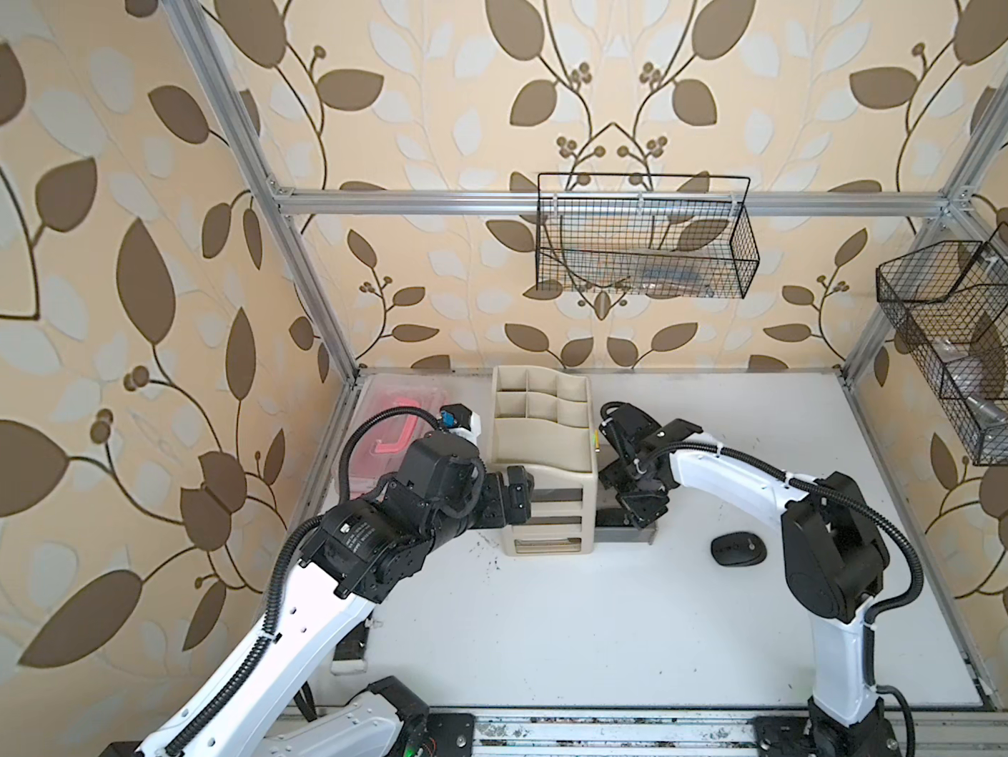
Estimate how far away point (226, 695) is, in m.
0.39
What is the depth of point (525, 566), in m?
0.93
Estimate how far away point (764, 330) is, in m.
1.19
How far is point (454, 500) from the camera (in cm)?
51.0
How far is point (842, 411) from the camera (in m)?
1.17
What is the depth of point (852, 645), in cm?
57.1
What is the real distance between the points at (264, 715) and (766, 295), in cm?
107.2
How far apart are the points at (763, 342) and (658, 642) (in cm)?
71.3
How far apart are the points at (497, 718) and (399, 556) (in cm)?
46.4
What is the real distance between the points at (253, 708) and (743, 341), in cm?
111.0
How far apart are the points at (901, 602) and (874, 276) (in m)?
0.60
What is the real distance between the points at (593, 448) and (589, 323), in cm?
46.6
